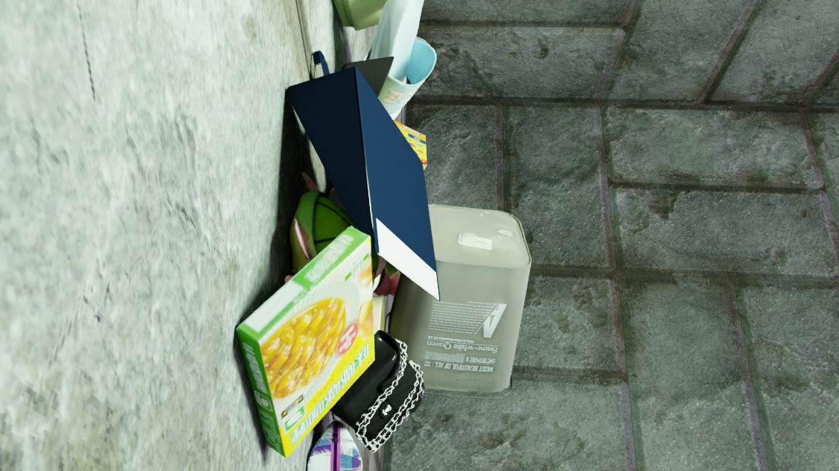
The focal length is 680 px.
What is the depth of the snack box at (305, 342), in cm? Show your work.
Opposite edges: (353, 227), (285, 456)
Physical span: about 20.0 cm
Apparent span = sqrt((353 - 285)^2 + (456 - 227)^2) = 239 px
Distance = focal length * physical span / apparent span = 680 * 20.0 / 239 = 56.9 cm
